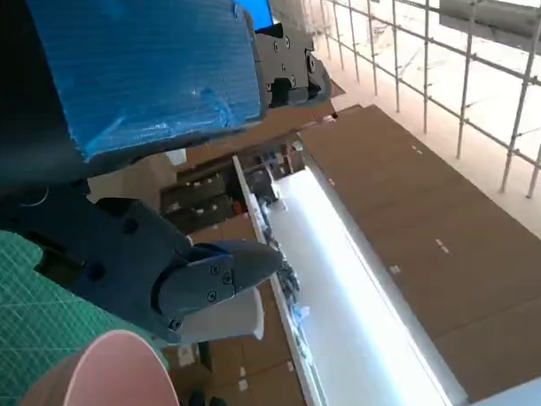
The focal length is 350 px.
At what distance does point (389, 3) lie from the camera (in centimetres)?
356.2

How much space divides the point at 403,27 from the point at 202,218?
108.07 inches

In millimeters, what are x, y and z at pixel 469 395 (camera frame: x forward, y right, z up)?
(1493, 862, -833)

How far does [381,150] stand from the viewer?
9.595 feet

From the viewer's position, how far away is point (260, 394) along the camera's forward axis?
5.971 feet

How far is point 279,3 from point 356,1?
3.625ft

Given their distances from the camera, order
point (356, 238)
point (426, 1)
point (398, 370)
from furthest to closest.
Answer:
1. point (426, 1)
2. point (356, 238)
3. point (398, 370)

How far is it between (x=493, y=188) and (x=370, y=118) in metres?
1.231

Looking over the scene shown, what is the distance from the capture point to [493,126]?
278.3 cm

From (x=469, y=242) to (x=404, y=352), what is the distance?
762 mm

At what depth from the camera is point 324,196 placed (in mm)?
3300

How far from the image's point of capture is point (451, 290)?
1860 millimetres

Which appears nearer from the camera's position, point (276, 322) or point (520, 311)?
point (520, 311)

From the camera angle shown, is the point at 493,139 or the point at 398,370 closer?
the point at 398,370

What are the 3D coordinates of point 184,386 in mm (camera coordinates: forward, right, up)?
(1876, -469, -989)

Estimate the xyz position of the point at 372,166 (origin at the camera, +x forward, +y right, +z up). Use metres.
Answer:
(2.801, 0.825, 0.293)

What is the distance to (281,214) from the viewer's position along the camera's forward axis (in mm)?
3284

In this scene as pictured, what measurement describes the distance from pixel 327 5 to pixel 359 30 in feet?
2.599

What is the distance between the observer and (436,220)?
2218 millimetres

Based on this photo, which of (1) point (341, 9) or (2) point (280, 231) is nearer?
(2) point (280, 231)

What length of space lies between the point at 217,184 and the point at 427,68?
2.271 meters

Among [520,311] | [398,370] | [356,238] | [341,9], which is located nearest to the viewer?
[520,311]

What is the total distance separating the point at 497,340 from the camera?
161.0cm
